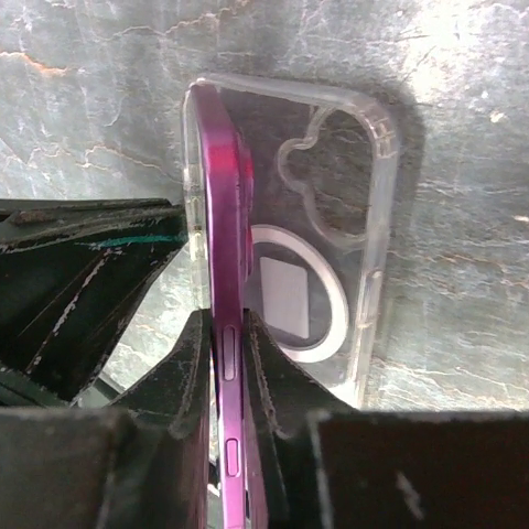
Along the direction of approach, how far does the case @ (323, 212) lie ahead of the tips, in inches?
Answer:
1.1 in
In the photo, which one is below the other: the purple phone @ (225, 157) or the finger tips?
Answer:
the finger tips
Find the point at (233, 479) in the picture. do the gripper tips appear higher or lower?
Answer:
higher
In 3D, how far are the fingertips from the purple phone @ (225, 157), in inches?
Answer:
2.5 in
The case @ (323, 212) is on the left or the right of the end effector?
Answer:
right
